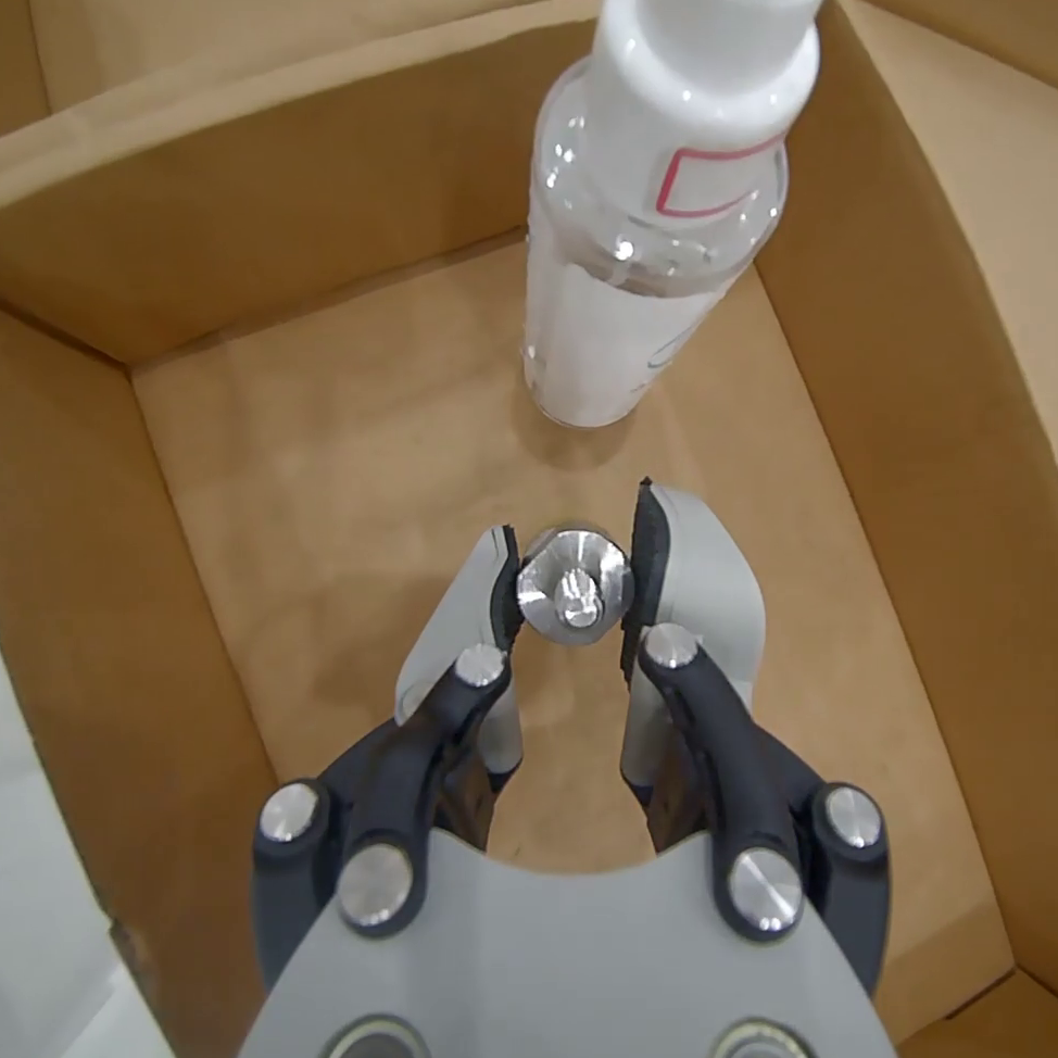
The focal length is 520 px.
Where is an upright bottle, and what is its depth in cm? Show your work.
Pixel: (655, 248)
Opposite edges: (532, 159), (779, 220)
Apparent size = √((779 - 532)² + (220 - 159)²) = 254 px
Real size ≈ 3.9 cm
Distance = focal length × real size / apparent size = 520 × 3.9 / 254 = 8.0 cm
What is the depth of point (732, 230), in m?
0.07
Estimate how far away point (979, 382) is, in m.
0.12
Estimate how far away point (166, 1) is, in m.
0.16
